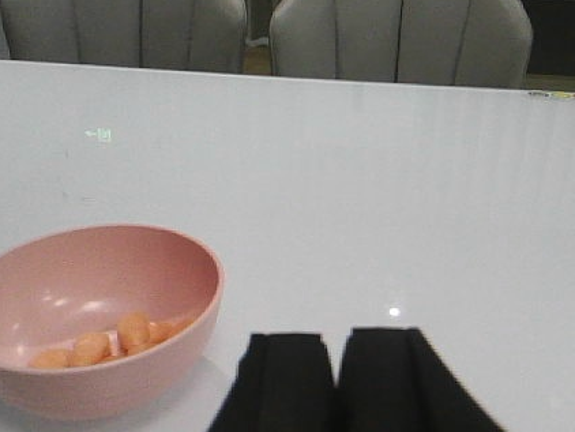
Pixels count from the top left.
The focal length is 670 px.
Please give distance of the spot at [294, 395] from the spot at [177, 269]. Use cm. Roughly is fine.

They're about 31 centimeters apart.

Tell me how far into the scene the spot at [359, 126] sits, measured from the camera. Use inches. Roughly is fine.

Estimated at 29 inches.

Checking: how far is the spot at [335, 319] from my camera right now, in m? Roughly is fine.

0.43 meters.

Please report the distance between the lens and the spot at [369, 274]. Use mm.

Roughly 473 millimeters from the viewpoint.

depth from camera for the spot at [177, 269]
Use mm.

Somewhere near 397 millimeters.

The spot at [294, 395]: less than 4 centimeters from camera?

No.

